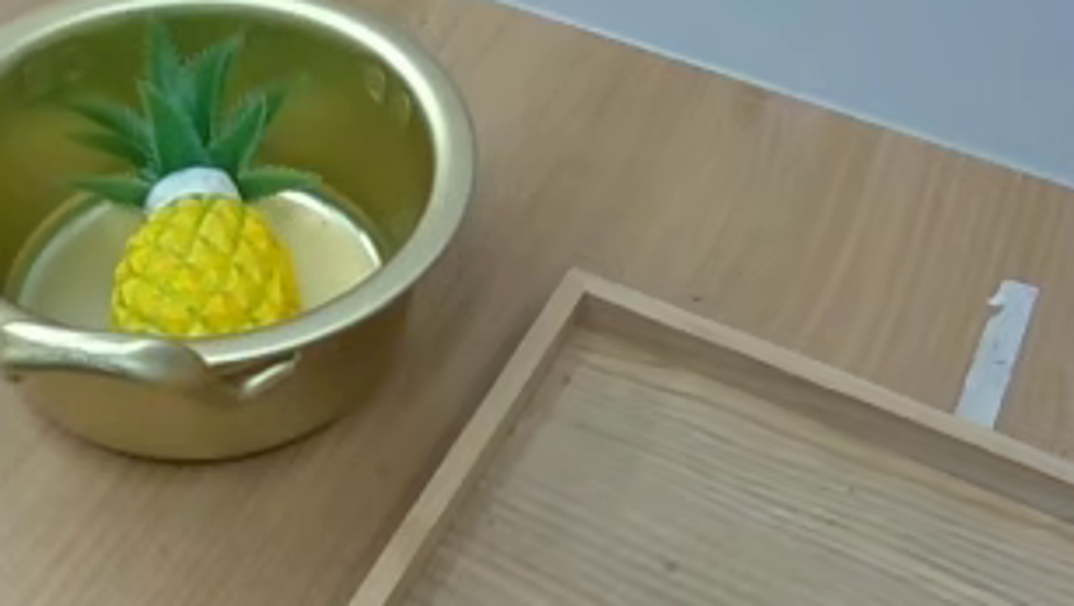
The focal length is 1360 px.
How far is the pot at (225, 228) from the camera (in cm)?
42.9
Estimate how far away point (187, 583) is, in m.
0.383
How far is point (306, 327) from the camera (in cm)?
34.7
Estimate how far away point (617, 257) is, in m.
0.460
